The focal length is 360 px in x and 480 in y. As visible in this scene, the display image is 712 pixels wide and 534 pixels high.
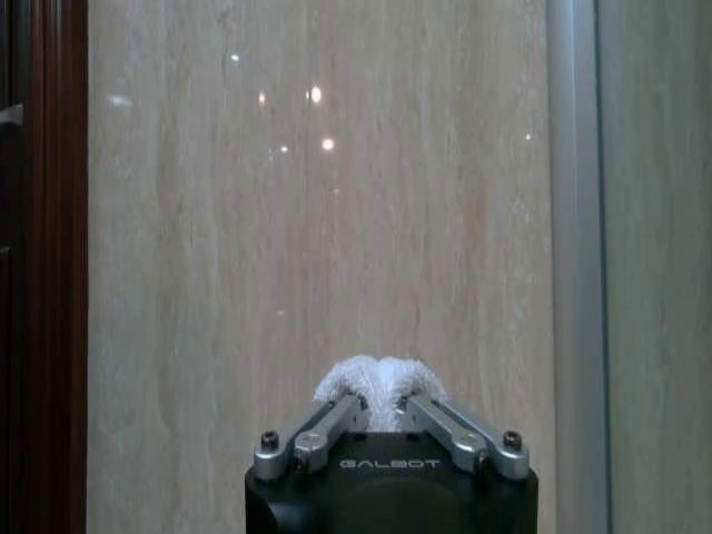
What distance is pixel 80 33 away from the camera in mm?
388

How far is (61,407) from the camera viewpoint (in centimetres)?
36.9

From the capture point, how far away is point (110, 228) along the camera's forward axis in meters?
0.390

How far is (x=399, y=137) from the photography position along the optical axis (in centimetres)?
38.1

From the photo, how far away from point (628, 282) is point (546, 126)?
5.47 inches

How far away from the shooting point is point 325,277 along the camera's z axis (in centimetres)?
37.9

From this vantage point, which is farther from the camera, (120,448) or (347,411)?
(120,448)

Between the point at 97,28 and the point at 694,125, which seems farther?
the point at 97,28

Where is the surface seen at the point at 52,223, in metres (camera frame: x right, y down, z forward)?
(-0.318, -0.039, 0.376)

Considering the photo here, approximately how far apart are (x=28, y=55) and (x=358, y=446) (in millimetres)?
490

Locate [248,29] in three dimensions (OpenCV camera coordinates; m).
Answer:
(-0.119, -0.198, 0.392)

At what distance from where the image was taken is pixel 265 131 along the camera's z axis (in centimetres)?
38.7

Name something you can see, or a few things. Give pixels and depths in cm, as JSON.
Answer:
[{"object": "towel", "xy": [378, 384], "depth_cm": 17.7}]

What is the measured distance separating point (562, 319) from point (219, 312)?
0.346m

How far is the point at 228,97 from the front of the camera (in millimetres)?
390

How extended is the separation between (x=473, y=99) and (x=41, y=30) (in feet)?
1.516

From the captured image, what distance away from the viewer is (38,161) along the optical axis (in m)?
0.384
